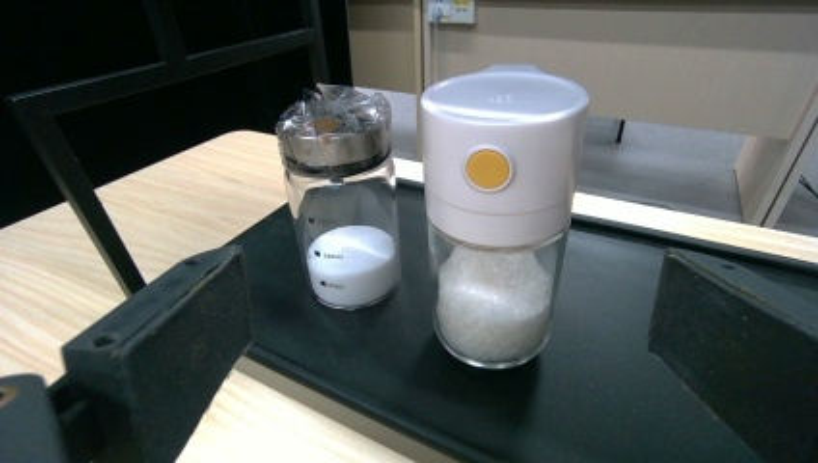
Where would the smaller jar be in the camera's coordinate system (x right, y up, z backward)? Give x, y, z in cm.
(-3.3, 1.1, -20.6)

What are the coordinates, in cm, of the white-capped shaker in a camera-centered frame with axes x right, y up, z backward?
(3.3, 0.6, -14.6)

